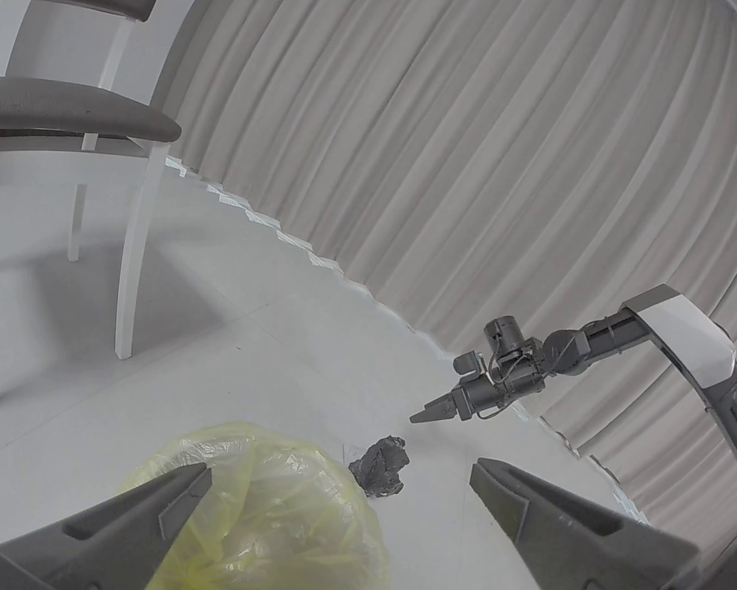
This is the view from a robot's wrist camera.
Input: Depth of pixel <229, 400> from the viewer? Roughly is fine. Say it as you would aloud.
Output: Fifty-three centimetres
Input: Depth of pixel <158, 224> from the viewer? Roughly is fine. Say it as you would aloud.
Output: Ninety centimetres
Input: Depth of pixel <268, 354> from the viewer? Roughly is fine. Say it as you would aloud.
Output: Seventy-one centimetres
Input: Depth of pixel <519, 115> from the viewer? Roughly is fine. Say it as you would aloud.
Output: One hundred eight centimetres
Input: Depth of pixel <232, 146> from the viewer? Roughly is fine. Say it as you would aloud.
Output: One hundred forty-three centimetres
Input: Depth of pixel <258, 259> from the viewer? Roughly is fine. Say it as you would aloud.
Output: One hundred ten centimetres
